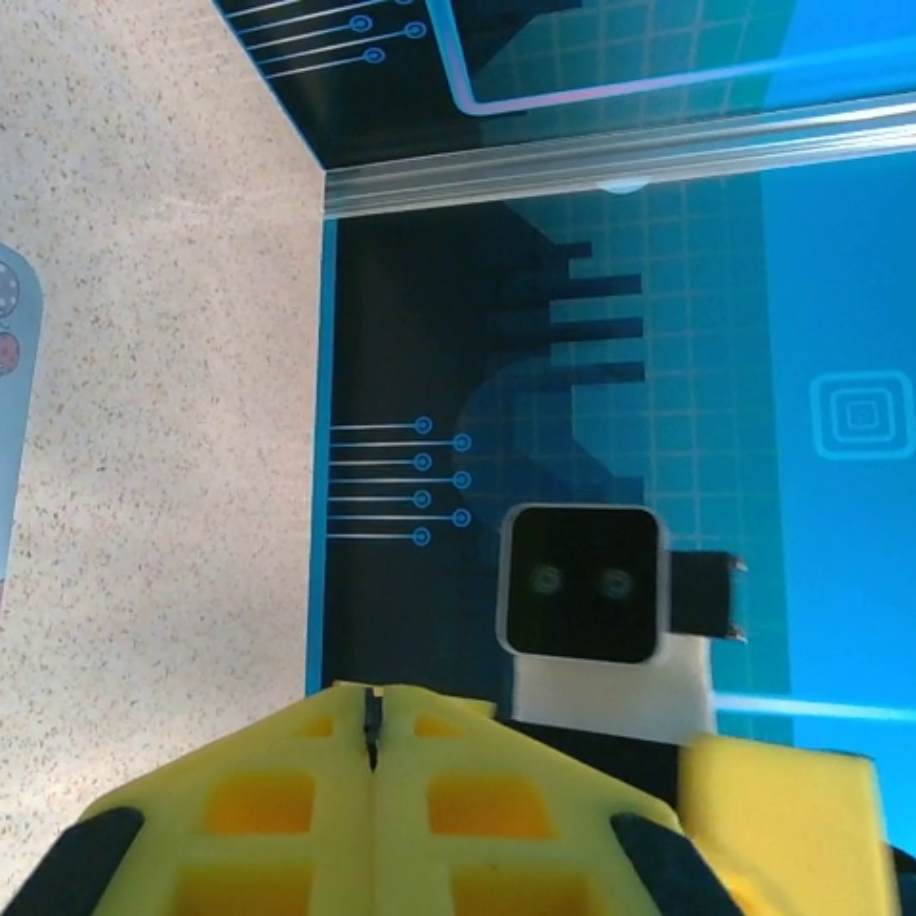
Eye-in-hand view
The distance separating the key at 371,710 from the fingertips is 1.3 cm.
